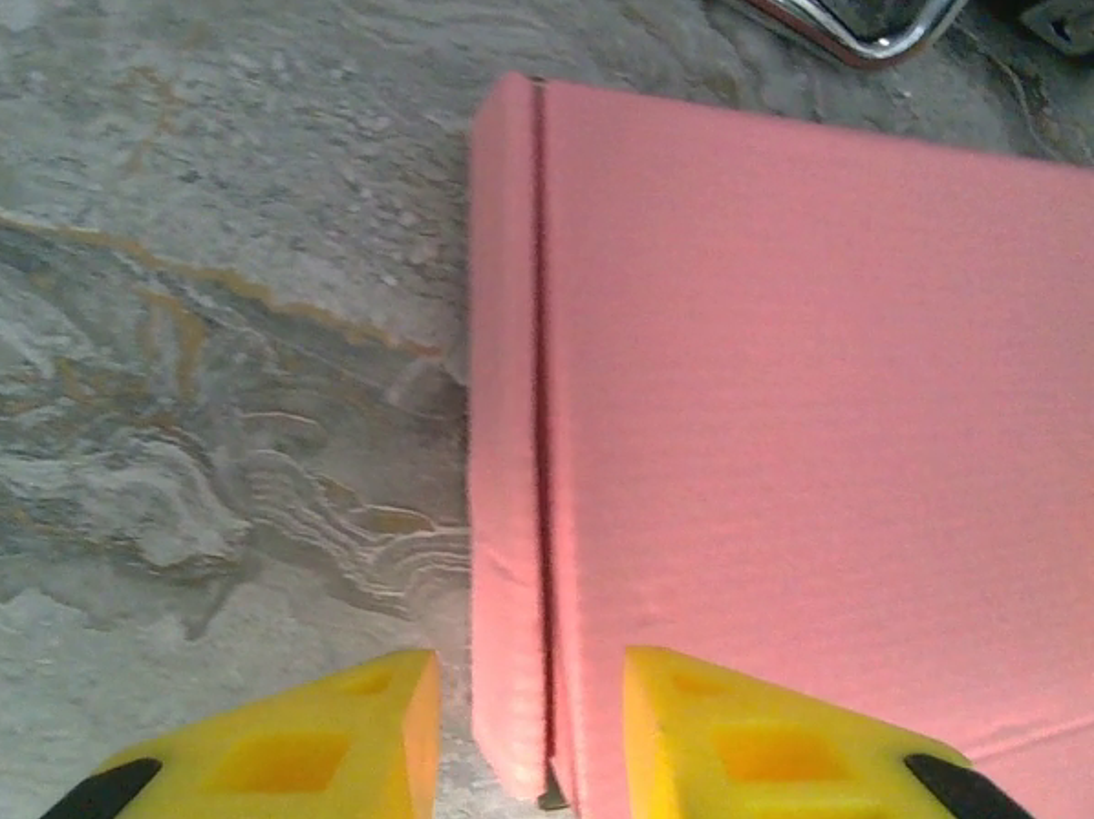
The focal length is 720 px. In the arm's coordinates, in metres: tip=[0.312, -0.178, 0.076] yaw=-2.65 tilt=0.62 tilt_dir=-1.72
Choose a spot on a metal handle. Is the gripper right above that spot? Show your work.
Metal handle: pixel (783, 4)
Going straight down, the gripper lands at: (411, 597)
Error right in the image ≈ 0.088 m
Error up in the image ≈ 0.140 m
Image right, in the arm's axes = (cos(yaw), sin(yaw)) = (cos(-2.65), sin(-2.65)) = (-0.882, -0.472)
Image up, in the arm's axes = (-sin(yaw), cos(yaw)) = (0.472, -0.882)
Move = error right × image right + error up × image up = 0.088 × (-0.882, -0.472) + 0.140 × (0.472, -0.882) = (-0.012, -0.165) m
New position = tip + move = (0.312, -0.178) + (-0.012, -0.165) = (0.300, -0.343) m
Length of the move = √((-0.012)² + (-0.165)²) = 0.165 m
Lined up (within 0.02 m)? 0.165 ≥ 0.02, so no
